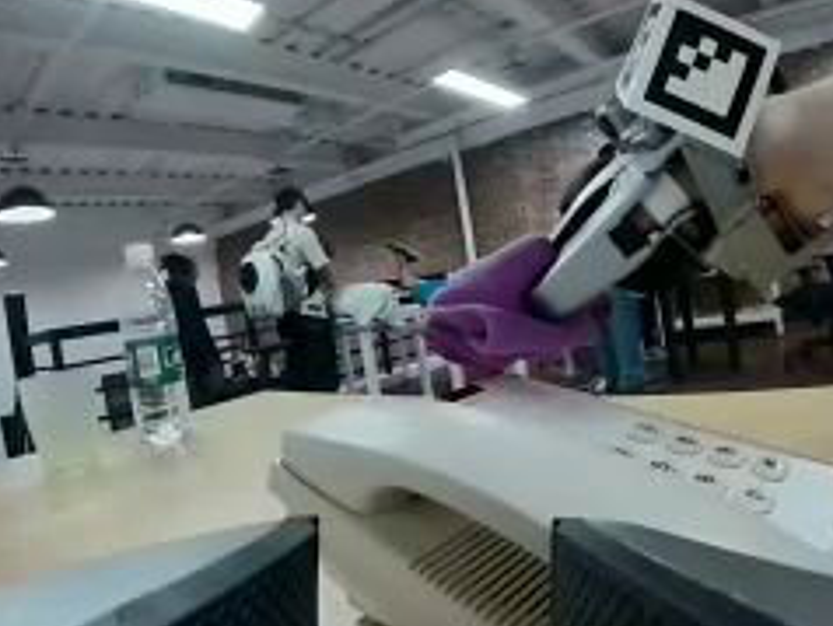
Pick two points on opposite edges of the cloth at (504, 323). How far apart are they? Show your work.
Physical size ≈ 6.4 cm
Endpoints: (473, 263), (523, 359)
Size in pixels = √((523 - 473)² + (359 - 263)²) = 108 px
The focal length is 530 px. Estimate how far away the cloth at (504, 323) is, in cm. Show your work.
Distance from the camera = focal length · physical size / size in pixels = 530 · 6.4 / 108 = 31.4 cm
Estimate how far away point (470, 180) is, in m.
5.25
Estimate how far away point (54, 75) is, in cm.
335.2
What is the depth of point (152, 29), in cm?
317.8
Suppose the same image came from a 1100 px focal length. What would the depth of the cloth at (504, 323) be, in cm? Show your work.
Distance from the camera = focal length · physical size / size in pixels = 1100 · 6.4 / 108 = 65.2 cm
